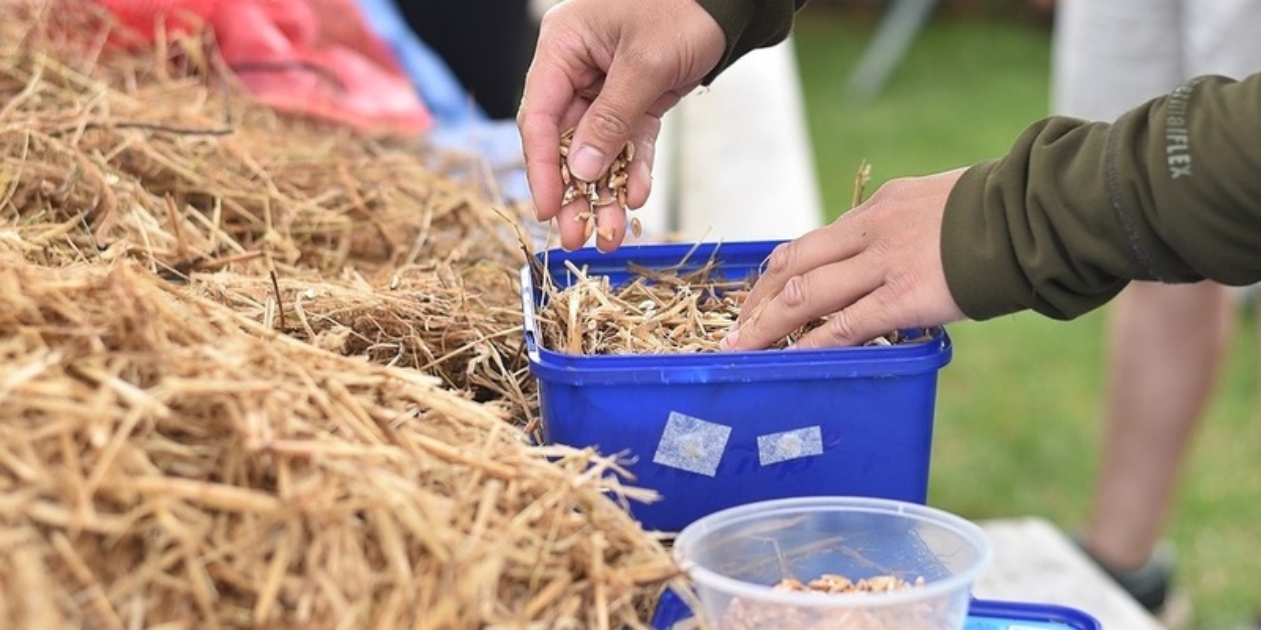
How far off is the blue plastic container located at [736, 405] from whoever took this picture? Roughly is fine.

137 centimeters

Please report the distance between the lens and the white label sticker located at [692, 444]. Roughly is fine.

139 centimeters

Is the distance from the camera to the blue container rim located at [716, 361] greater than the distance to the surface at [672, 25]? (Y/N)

N

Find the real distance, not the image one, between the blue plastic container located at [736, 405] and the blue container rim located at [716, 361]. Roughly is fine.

4 centimeters

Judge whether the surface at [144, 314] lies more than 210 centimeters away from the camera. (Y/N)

N

